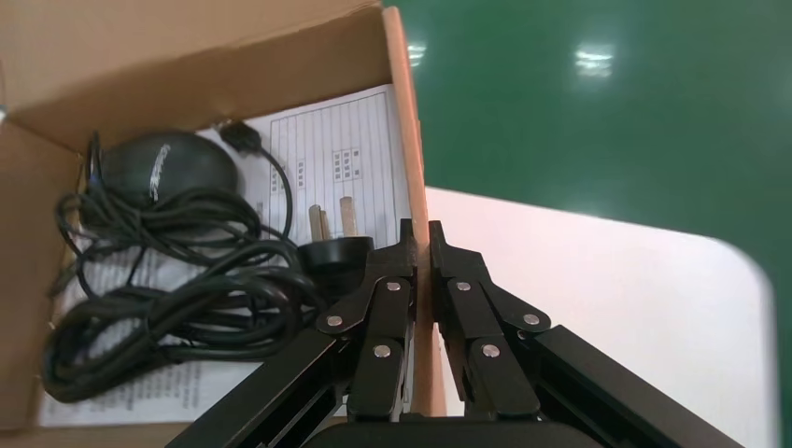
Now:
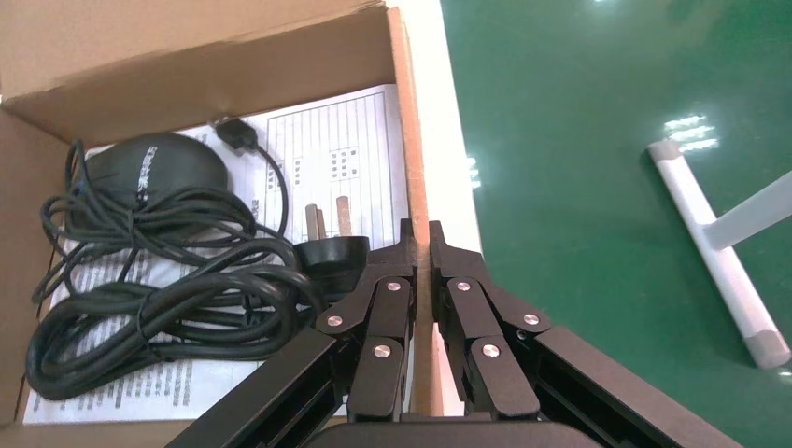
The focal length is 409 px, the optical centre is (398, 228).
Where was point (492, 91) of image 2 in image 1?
[690, 219]
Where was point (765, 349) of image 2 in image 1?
out of view
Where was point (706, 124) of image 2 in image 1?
out of view
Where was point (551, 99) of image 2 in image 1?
[755, 247]
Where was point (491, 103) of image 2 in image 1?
[685, 230]
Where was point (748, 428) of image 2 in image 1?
out of view
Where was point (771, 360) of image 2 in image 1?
out of view
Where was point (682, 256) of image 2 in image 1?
out of view
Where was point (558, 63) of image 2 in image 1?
[775, 211]
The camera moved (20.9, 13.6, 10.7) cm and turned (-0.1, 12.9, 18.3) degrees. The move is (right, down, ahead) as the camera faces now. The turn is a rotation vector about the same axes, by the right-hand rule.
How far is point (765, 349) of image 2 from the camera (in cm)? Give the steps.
Match in image 1: out of view, so can't triangulate
Depth ≈ 75.8 cm
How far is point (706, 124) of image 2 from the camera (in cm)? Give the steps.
Match in image 1: out of view, so can't triangulate
Depth ≈ 96.2 cm
